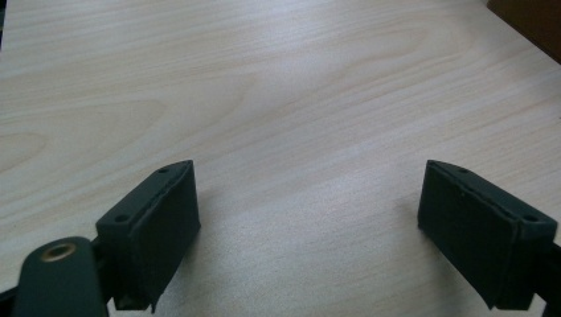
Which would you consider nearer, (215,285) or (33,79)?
(215,285)

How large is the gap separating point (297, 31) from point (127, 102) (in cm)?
9.2

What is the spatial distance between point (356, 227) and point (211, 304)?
55 millimetres

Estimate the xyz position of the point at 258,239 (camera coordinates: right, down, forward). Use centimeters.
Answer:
(-0.8, 2.8, 10.1)

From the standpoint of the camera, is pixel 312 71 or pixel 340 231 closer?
pixel 340 231

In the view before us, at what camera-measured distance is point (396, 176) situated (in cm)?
11.3

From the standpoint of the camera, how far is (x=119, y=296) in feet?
0.204

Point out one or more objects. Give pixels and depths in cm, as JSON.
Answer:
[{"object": "box", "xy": [528, 23], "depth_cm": 14.5}]

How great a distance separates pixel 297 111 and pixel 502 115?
92 mm

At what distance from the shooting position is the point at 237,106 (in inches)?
5.09

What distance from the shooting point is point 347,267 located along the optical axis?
9.6cm

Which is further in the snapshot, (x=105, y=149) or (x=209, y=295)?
(x=105, y=149)

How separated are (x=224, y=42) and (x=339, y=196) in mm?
99

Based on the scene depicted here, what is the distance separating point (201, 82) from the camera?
136mm

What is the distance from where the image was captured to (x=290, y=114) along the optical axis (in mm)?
127

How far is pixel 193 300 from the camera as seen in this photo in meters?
0.091

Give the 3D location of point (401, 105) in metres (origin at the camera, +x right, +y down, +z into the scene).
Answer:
(0.055, -0.024, 0.130)

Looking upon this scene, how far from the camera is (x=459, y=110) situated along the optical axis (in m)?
0.128
